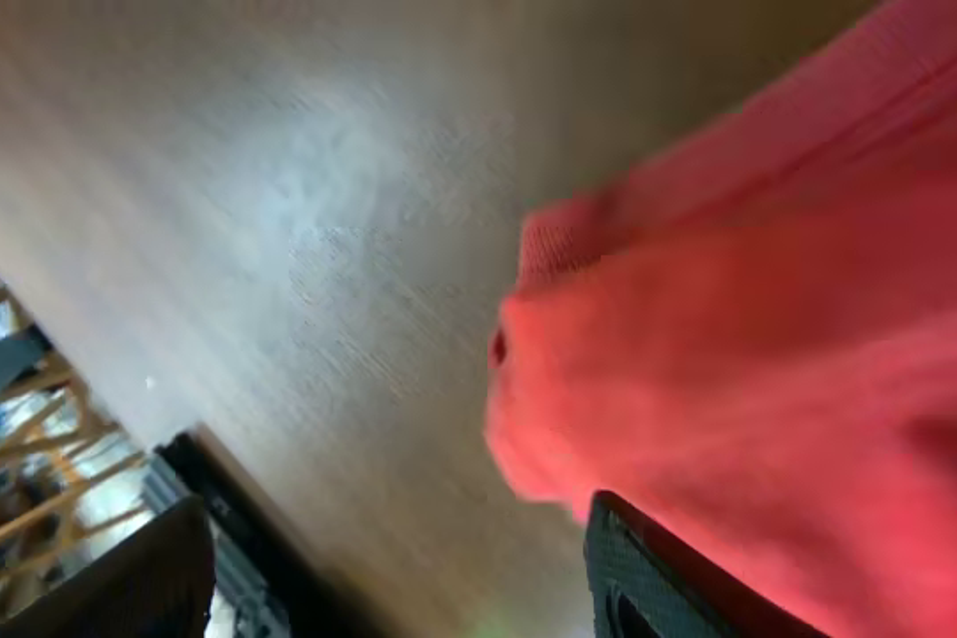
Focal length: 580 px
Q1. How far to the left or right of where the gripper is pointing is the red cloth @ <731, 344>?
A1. Right 3.1 inches

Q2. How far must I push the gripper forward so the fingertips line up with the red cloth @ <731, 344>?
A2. 1.9 inches

